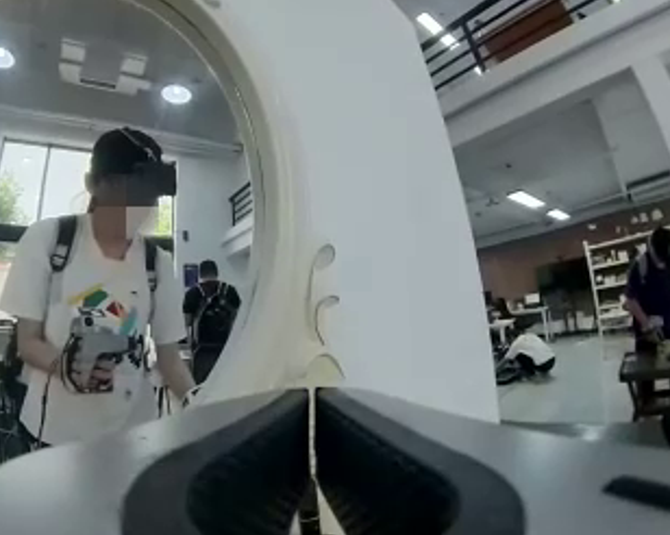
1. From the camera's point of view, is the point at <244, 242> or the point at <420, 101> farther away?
The point at <420, 101>.
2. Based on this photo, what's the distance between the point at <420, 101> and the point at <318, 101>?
Around 49.9 cm.
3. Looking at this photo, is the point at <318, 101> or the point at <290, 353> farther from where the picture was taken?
The point at <318, 101>.
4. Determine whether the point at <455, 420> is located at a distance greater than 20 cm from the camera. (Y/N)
N.
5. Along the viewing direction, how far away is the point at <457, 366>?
Around 65.7 cm.
